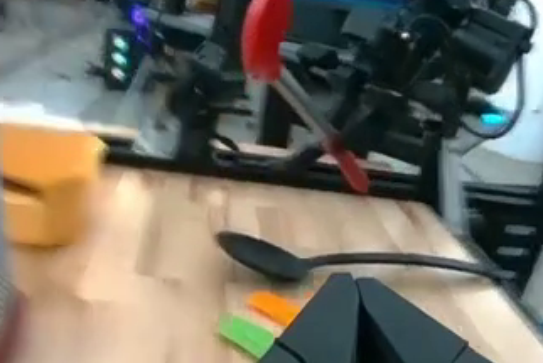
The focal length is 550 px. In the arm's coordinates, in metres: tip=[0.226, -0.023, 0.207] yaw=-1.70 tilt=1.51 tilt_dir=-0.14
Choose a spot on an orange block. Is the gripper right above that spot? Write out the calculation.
Orange block: pixel (268, 301)
Where the gripper would land: below the image
Gap right in the image ≈ -0.007 m
Gap up in the image ≈ 0.270 m
Image right, in the arm's axes = (cos(yaw), sin(yaw)) = (cos(-1.70), sin(-1.70)) = (-0.129, -0.992)
Image up, in the arm's axes = (-sin(yaw), cos(yaw)) = (0.992, -0.129)
Move = gap right · image right + gap up · image up = -0.007 · (-0.129, -0.992) + 0.270 · (0.992, -0.129) = (0.269, -0.028) m
Goal = tip + move = (0.226, -0.023) + (0.269, -0.028) = (0.495, -0.051) m
Length of the move = √(0.269² + (-0.028)²) = 0.270 m
Lined up (within 0.02 m)? 0.270 ≥ 0.02, so no
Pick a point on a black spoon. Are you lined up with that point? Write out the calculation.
Black spoon: pixel (263, 257)
Where the gripper would land: below the image
Gap right in the image ≈ -0.015 m
Gap up in the image ≈ 0.312 m
Image right, in the arm's axes = (cos(yaw), sin(yaw)) = (cos(-1.70), sin(-1.70)) = (-0.129, -0.992)
Image up, in the arm's axes = (-sin(yaw), cos(yaw)) = (0.992, -0.129)
Move = gap right · image right + gap up · image up = -0.015 · (-0.129, -0.992) + 0.312 · (0.992, -0.129) = (0.311, -0.025) m
Goal = tip + move = (0.226, -0.023) + (0.311, -0.025) = (0.537, -0.048) m
Length of the move = √(0.311² + (-0.025)²) = 0.312 m
Lined up (within 0.02 m)? 0.312 ≥ 0.02, so no
